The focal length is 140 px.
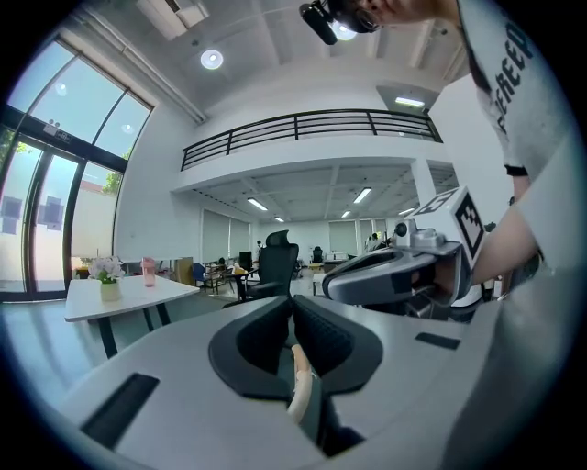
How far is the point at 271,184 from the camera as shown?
3540 millimetres

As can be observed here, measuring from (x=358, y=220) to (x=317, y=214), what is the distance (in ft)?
5.296

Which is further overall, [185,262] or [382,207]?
[382,207]

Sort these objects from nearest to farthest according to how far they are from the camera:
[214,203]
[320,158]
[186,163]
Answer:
[320,158], [186,163], [214,203]

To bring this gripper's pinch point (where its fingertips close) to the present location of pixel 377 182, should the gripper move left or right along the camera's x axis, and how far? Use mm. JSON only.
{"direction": "right", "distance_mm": 2435}

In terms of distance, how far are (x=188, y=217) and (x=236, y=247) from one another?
103.49 inches

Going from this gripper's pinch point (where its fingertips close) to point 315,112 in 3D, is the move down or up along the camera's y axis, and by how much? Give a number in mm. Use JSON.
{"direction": "up", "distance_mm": 2502}

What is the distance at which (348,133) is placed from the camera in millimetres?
2242

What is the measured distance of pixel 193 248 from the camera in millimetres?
3469

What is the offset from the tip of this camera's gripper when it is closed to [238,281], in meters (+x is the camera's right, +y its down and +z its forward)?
(-0.545, 0.474, 1.226)

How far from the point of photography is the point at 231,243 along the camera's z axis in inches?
213.50

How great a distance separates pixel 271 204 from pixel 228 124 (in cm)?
285.5

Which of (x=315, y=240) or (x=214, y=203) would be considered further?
(x=315, y=240)

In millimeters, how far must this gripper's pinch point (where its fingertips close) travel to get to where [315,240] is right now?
5395

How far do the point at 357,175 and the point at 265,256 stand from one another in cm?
302.7

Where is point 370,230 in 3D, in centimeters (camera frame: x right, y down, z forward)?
(313.4, 0.0, 497.6)

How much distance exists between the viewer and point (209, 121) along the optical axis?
9.846 feet

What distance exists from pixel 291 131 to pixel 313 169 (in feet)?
3.012

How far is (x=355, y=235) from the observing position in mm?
5050

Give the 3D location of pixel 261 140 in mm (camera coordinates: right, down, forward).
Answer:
(-586, -1843, 2493)

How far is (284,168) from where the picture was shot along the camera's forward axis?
2348 millimetres

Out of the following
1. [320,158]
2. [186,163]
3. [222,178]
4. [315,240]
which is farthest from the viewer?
[315,240]

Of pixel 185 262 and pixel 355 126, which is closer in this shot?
pixel 355 126

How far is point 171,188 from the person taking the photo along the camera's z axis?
2.734 meters

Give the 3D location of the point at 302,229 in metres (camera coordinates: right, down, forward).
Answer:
(0.470, -0.075, 5.511)

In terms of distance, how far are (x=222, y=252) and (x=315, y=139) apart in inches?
187.43

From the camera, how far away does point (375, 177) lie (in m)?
3.145
